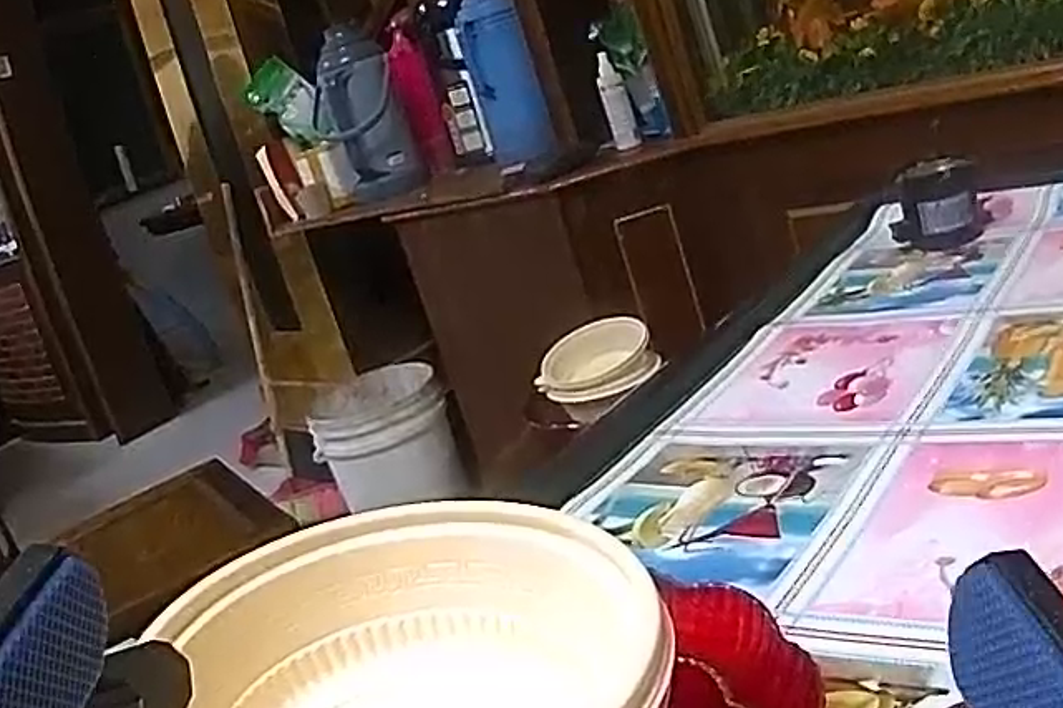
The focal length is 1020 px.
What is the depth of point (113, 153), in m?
4.692
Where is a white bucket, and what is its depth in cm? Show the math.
Pixel: (378, 430)
Opposite edges: (320, 456), (449, 425)
Size in pixels = √((449 - 320)² + (456 - 425)²) = 133 px
True size ≈ 27.9 cm
Distance from the camera = focal length · true size / size in pixels = 1020 · 27.9 / 133 = 214.0 cm
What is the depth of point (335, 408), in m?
2.180
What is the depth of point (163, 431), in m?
3.776
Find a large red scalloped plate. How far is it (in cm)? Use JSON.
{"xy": [747, 698], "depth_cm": 27.6}
